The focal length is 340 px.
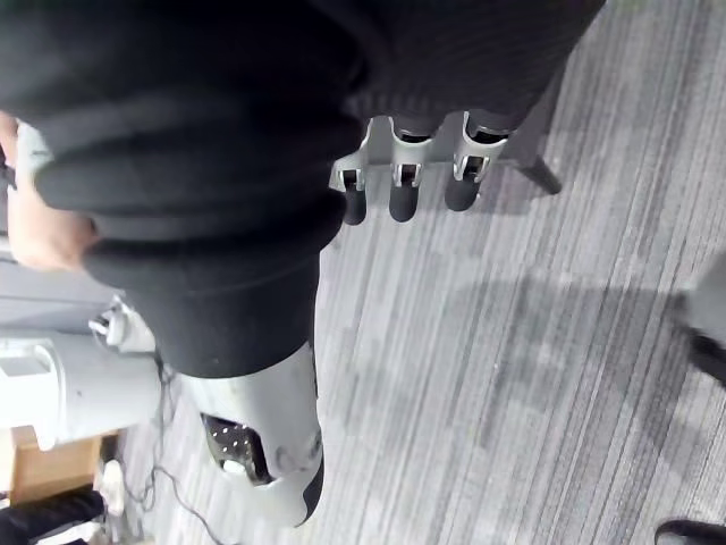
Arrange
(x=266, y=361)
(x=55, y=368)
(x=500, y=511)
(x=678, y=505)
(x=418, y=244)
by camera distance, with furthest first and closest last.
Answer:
(x=55, y=368), (x=418, y=244), (x=500, y=511), (x=678, y=505), (x=266, y=361)

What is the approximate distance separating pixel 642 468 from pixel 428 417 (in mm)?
340

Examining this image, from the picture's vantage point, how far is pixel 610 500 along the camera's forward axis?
49.5cm

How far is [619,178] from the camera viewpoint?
1.723 ft

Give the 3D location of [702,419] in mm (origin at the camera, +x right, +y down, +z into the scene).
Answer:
(459, 179, 442)

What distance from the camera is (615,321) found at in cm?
51.8

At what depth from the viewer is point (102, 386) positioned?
4.639ft

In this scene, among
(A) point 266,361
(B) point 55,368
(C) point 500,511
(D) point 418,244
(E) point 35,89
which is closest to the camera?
(E) point 35,89

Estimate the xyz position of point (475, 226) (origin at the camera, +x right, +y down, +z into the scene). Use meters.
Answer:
(0.238, -0.114, 0.674)

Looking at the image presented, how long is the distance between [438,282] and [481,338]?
14.4cm

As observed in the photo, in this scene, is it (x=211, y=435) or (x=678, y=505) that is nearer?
(x=211, y=435)

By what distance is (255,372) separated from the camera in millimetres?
83

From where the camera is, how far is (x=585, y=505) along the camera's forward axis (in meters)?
0.514

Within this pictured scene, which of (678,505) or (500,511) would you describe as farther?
(500,511)

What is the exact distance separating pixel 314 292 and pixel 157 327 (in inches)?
1.41

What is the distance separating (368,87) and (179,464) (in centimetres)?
170.9

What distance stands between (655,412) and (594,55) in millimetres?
561

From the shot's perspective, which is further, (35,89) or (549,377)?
(549,377)

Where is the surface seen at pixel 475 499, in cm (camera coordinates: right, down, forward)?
(22.0, 39.1, 62.2)

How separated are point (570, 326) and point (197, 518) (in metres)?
1.407

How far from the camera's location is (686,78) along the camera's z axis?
47.5cm

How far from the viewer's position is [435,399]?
69.6cm

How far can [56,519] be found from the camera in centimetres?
159.8
